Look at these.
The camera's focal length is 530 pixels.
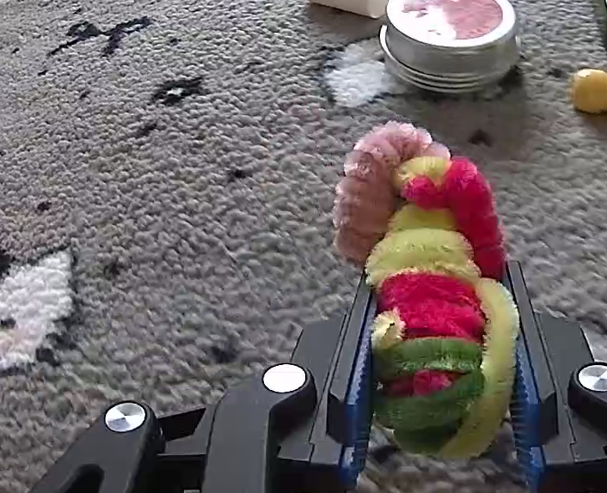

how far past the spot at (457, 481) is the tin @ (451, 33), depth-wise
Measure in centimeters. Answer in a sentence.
Measured from the camera, the tin @ (451, 33) sits behind the spot at (457, 481) by 7.5 cm.
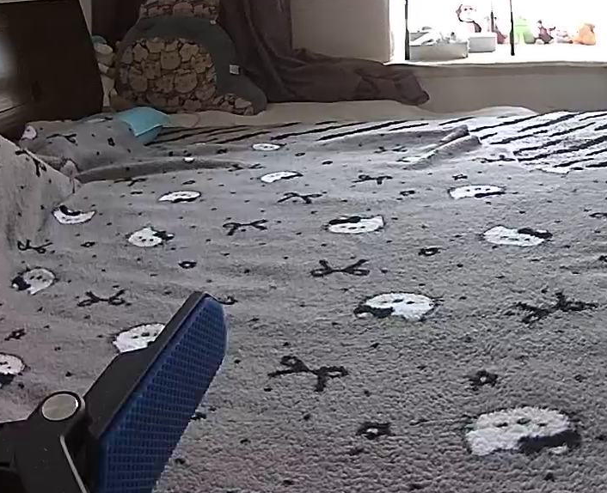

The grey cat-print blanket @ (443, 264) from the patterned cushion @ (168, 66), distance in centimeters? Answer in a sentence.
The distance from the grey cat-print blanket @ (443, 264) to the patterned cushion @ (168, 66) is 138.2 cm.
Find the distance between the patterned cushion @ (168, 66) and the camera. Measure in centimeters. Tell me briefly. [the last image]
The patterned cushion @ (168, 66) sits 173.3 cm from the camera.
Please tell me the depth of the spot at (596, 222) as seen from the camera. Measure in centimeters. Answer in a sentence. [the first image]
The camera's distance to the spot at (596, 222) comes out to 17.7 cm.
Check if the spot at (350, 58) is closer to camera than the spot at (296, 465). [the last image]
No.
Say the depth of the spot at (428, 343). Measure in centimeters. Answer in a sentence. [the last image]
The camera's distance to the spot at (428, 343) comes out to 56.0 cm.
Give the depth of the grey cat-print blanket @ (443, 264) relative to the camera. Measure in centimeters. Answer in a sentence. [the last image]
The distance between the lens and the grey cat-print blanket @ (443, 264) is 70.1 cm.
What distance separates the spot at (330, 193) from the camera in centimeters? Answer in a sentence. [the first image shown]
The camera is separated from the spot at (330, 193) by 21.0 cm.
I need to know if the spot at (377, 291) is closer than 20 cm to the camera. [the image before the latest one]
Yes.
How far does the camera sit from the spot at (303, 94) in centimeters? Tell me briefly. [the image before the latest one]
The spot at (303, 94) sits 24.9 cm from the camera.
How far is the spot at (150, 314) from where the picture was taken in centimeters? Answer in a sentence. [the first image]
The distance between the lens and the spot at (150, 314) is 19.4 cm.
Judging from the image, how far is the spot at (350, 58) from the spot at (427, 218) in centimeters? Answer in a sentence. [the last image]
The spot at (350, 58) and the spot at (427, 218) are 117.6 cm apart.
